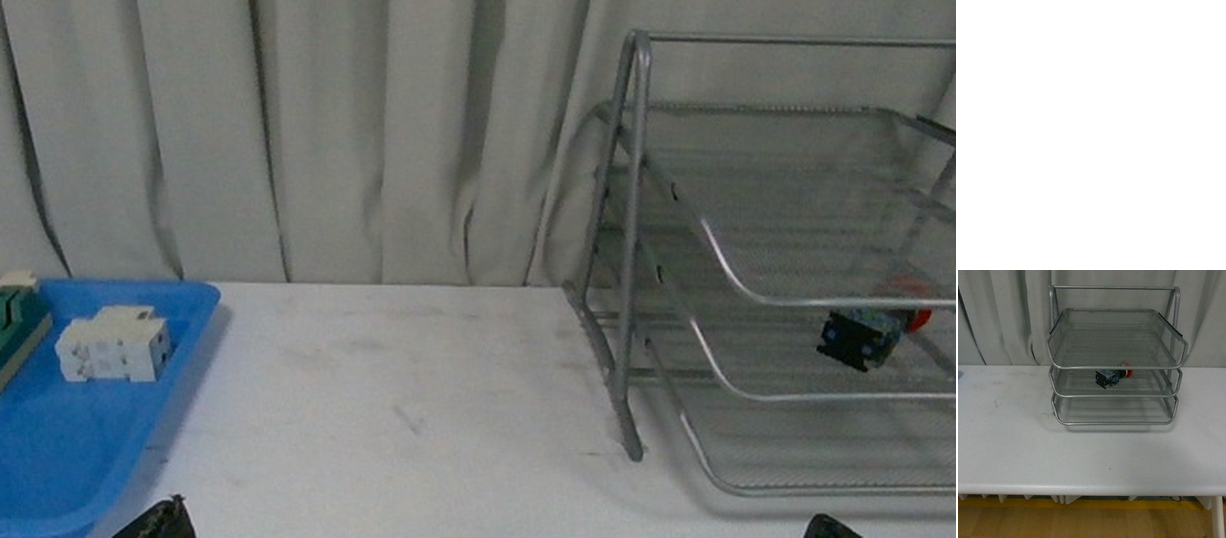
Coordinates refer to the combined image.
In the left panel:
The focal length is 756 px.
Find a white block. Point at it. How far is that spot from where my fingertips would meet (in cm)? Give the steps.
Where the fingertips would meet: at (483, 508), depth ≈ 10.2 cm
White block: at (111, 348), depth ≈ 58.2 cm
Forward = object depth − fingertip depth = 58.2 − 10.2 = 48.0 cm
Right of the fingertips ≈ -24.5 cm
Down from the fingertips ≈ -2.2 cm
Total distance = √(forward² + right² + down²) = √(48.0² + (-24.5)² + (-2.2)²) = 53.9 cm
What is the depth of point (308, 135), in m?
0.66
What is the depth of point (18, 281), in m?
0.65
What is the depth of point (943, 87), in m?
0.63
